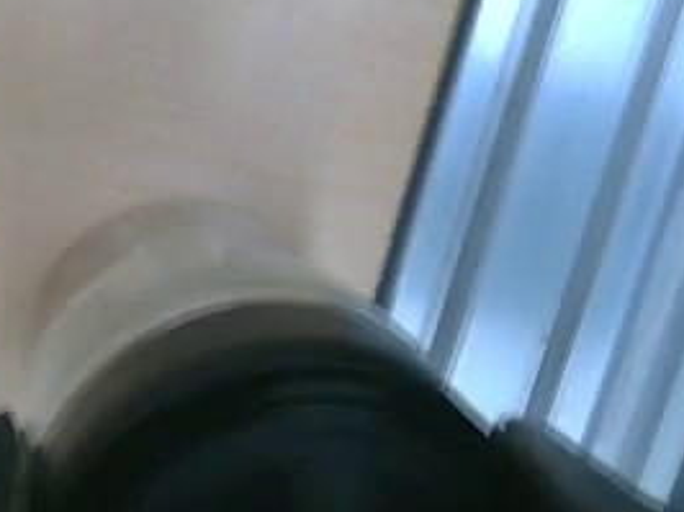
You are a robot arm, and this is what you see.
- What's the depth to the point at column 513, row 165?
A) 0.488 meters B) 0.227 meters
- B)
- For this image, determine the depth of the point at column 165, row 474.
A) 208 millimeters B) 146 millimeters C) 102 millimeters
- C)
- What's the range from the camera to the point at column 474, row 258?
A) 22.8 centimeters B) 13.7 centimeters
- A)
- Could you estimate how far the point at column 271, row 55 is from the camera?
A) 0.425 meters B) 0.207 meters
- B)
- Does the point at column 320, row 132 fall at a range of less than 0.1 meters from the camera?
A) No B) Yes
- A)
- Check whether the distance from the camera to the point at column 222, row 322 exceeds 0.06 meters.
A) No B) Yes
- B)
